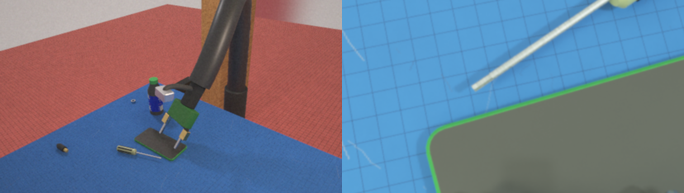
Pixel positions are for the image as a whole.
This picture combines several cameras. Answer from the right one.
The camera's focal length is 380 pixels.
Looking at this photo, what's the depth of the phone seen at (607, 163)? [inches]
7 in.
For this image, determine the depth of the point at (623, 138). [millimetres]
169 mm.
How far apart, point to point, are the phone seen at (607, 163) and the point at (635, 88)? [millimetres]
38 mm.
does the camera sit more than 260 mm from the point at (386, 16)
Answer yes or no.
No.
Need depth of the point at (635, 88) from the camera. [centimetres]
17 cm.
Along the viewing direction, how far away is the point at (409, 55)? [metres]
0.19 m.
